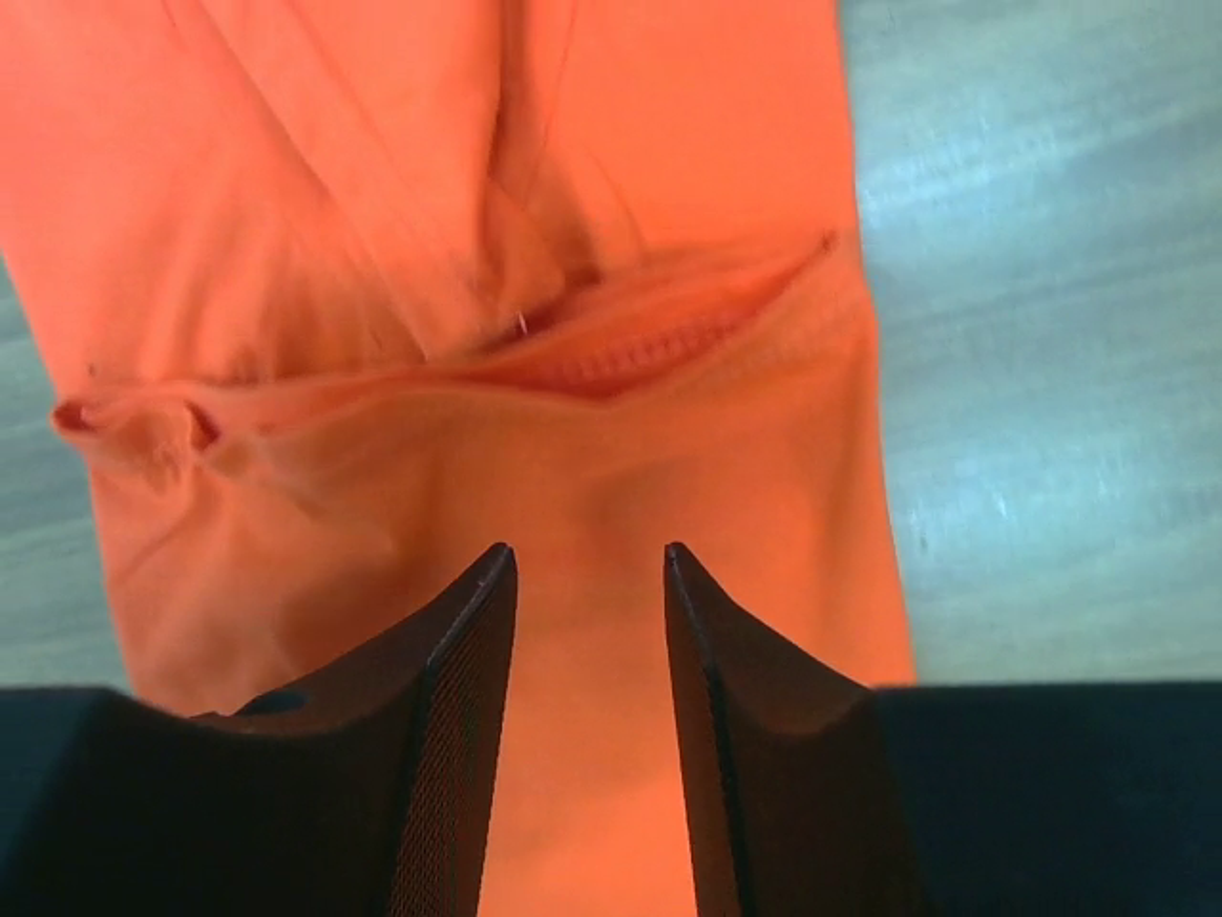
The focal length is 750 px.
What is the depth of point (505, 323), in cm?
16.0
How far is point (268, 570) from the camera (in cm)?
20.1
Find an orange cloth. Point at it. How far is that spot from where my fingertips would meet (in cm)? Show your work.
Where the fingertips would meet: pixel (585, 562), depth: about 14.9 cm
Orange cloth: pixel (291, 220), depth: about 18.2 cm
Forward = object depth - fingertip depth = 18.2 - 14.9 = 3.3 cm
Right of the fingertips: about -7.3 cm
Down from the fingertips: about -7.9 cm
Straight-line distance = sqrt(forward^2 + right^2 + down^2) = sqrt(3.3^2 + (-7.3)^2 + (-7.9)^2) = 11.3 cm
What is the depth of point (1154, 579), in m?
0.180
